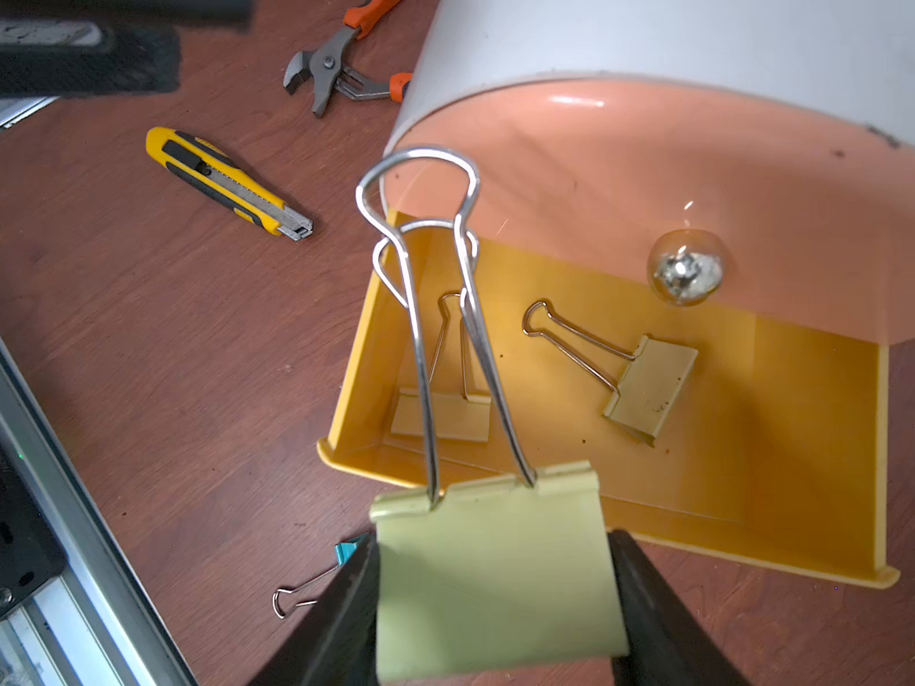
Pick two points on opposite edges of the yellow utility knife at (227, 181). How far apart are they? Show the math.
Actual span: about 14.8 cm
Opposite edges: (150, 130), (307, 235)
Span in the image = sqrt((307 - 150)^2 + (235 - 130)^2) = 189 px
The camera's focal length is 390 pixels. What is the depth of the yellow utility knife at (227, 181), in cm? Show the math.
Distance from the camera = focal length * actual span / span in the image = 390 * 14.8 / 189 = 30.5 cm
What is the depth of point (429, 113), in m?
0.103
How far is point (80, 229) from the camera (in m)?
0.311
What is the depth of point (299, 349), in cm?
31.2
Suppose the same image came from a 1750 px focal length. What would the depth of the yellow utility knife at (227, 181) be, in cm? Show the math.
Distance from the camera = focal length * actual span / span in the image = 1750 * 14.8 / 189 = 137.0 cm
